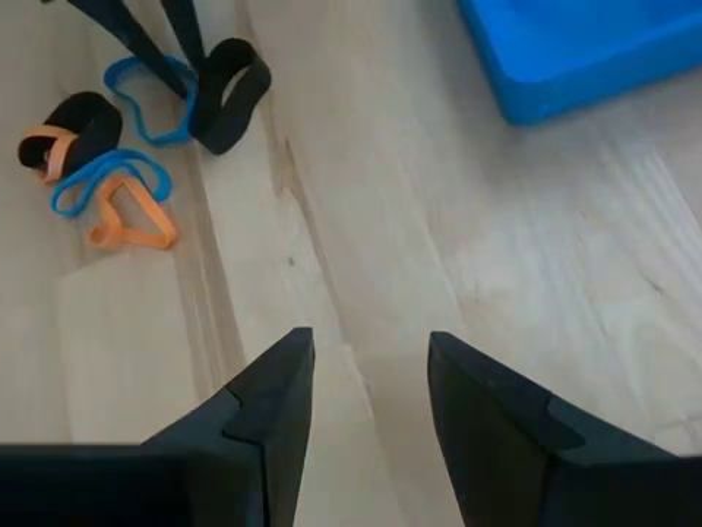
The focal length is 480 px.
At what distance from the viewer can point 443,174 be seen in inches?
8.19

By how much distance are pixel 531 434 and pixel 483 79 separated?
0.187 metres

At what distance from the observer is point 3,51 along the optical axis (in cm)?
28.4

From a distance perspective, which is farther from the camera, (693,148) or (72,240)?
(72,240)

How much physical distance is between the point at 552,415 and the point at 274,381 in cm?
4.2

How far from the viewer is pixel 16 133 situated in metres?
0.266

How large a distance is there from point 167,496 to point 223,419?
1.14 inches

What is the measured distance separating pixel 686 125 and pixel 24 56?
1.150ft

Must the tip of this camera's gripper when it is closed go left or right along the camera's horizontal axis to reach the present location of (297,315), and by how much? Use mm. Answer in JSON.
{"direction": "left", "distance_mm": 29}

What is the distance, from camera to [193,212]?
0.229 metres

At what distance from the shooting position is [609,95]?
0.198m

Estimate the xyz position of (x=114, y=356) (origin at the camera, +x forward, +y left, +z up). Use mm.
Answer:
(221, 113, -44)

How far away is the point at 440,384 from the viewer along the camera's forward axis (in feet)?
0.311

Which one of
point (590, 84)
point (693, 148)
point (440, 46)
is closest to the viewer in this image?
point (590, 84)

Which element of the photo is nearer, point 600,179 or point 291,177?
point 600,179

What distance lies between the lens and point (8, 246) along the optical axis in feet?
0.817

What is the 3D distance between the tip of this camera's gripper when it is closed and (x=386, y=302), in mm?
92

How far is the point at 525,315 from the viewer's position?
188 mm

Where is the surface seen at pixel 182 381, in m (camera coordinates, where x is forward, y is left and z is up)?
(0.211, 0.077, -0.053)

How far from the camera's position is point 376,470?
186 millimetres

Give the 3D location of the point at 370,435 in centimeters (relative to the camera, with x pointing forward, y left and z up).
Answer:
(18.9, -0.8, -6.9)

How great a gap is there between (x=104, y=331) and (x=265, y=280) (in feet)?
0.282

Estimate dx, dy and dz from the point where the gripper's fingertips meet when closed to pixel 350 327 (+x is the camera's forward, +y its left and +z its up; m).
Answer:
(0.092, 0.006, -0.007)

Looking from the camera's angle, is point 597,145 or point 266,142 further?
point 266,142

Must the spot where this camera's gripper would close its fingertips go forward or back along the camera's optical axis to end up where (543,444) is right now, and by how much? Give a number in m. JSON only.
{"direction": "back", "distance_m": 0.048}

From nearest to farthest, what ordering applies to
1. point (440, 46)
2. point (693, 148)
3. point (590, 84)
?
point (590, 84) → point (693, 148) → point (440, 46)

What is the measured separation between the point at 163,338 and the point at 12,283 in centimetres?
9.9
